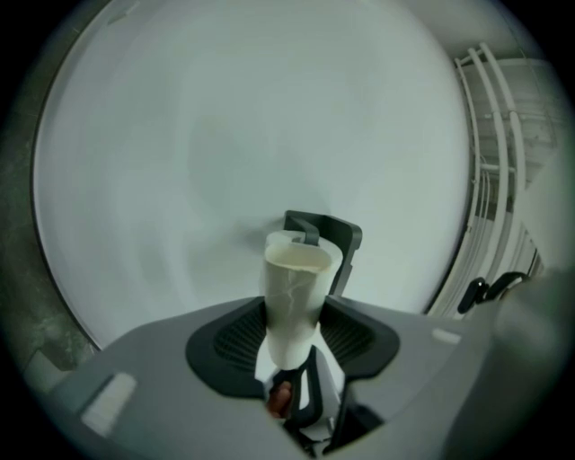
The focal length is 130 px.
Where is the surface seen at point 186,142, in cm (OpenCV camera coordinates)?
(-16.3, -14.0, 16.4)

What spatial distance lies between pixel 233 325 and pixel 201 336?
0.020 m

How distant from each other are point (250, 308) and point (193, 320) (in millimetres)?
38

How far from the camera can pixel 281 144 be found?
8.10 inches

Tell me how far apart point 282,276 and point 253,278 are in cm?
19.2

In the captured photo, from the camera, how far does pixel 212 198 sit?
0.199m

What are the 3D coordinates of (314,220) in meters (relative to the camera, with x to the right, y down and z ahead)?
(0.050, -0.017, 0.253)

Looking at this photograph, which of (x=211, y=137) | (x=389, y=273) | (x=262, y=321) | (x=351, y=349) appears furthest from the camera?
(x=389, y=273)

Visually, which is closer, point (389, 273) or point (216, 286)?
point (216, 286)

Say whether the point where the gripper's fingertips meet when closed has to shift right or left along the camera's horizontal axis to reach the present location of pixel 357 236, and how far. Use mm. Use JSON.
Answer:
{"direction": "right", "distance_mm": 92}

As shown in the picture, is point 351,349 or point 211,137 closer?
point 351,349

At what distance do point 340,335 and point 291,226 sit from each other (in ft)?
0.530

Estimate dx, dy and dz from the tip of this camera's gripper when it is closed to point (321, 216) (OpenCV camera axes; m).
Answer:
(0.055, -0.080, 0.145)

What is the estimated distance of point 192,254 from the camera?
0.210 meters

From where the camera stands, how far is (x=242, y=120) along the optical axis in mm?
179

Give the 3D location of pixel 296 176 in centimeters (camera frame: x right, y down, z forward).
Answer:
(1.5, -9.3, 22.7)

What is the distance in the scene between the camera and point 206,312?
70 millimetres

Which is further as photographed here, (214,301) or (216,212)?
(214,301)

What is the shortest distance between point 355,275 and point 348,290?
45mm

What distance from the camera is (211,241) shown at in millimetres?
215

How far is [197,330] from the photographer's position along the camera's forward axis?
5.2 centimetres

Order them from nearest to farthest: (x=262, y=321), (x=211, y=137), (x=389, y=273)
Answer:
1. (x=262, y=321)
2. (x=211, y=137)
3. (x=389, y=273)

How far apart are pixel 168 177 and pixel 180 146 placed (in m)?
0.053

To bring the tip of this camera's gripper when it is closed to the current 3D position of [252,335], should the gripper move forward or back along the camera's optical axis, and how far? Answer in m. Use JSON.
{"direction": "back", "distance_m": 0.024}

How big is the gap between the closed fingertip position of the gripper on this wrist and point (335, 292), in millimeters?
131

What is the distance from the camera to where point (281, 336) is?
0.321 feet

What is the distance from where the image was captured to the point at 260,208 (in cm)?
22.6
